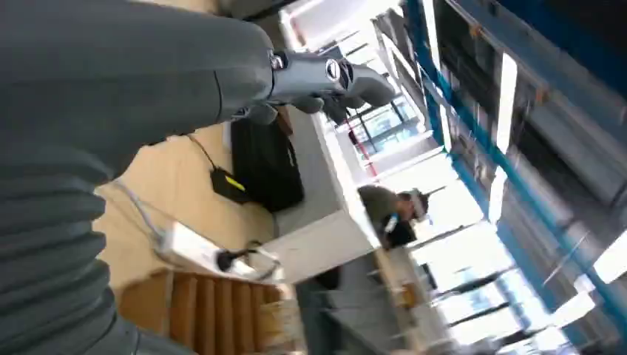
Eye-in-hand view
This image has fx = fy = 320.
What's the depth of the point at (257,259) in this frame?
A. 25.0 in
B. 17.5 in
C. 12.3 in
A
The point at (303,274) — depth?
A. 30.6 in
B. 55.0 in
A
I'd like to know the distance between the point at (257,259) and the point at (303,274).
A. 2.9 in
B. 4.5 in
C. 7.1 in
C
